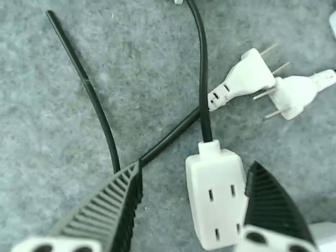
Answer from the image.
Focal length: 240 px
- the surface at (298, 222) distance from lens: 8.1 centimetres
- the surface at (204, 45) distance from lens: 13.8 centimetres
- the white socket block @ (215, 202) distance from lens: 12.5 centimetres
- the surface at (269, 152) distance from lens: 14.6 centimetres
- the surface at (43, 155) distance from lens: 13.4 centimetres
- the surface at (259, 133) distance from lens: 14.5 centimetres
